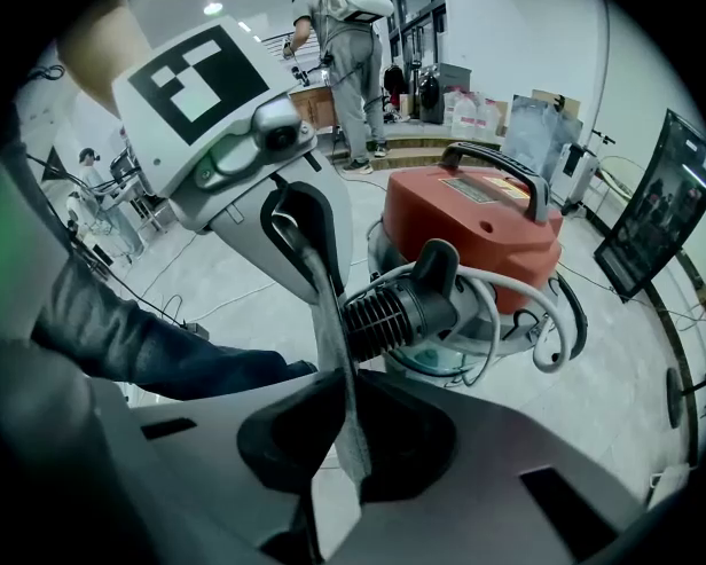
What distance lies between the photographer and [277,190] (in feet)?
0.35

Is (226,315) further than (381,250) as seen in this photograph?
Yes

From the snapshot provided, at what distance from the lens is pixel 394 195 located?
17.1cm

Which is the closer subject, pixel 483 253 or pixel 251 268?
pixel 483 253

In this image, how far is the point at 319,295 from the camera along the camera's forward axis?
5.38 inches

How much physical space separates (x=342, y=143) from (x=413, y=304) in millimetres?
1903

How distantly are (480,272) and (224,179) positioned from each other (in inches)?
7.25

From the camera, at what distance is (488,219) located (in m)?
0.12

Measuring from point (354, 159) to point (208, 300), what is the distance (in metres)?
1.42

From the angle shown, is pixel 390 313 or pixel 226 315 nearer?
pixel 390 313

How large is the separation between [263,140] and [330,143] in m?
1.97

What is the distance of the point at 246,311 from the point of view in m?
0.63

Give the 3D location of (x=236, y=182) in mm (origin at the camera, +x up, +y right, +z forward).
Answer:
(63, -72, 87)

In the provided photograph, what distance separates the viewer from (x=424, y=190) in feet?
0.48

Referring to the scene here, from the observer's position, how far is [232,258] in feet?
2.79

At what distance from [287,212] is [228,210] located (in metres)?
0.06

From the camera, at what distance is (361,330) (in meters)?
0.13

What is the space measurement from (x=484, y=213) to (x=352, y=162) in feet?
4.92

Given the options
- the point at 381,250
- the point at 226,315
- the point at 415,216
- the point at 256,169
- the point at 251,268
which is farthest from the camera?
the point at 251,268

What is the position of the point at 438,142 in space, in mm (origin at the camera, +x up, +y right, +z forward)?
(1492, 904, 1430)

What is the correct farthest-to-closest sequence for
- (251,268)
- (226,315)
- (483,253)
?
(251,268) > (226,315) > (483,253)

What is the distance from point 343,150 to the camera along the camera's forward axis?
1434 millimetres

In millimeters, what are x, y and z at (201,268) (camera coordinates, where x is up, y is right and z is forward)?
(88, -923, 845)
